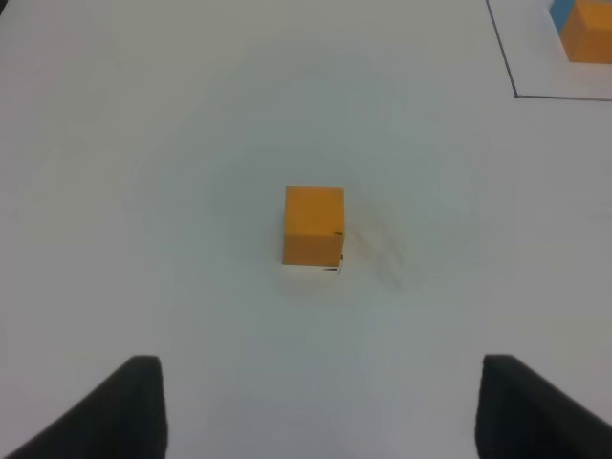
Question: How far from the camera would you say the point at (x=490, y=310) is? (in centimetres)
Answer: ~41.3 centimetres.

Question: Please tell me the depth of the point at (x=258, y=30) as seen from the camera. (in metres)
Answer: ~0.603 metres.

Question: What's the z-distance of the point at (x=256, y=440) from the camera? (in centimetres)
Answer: ~35.0 centimetres.

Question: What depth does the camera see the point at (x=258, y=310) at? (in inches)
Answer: ~15.9 inches.

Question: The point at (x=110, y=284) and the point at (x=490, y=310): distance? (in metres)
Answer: ~0.268 metres.

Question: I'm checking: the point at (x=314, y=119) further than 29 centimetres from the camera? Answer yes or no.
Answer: Yes.

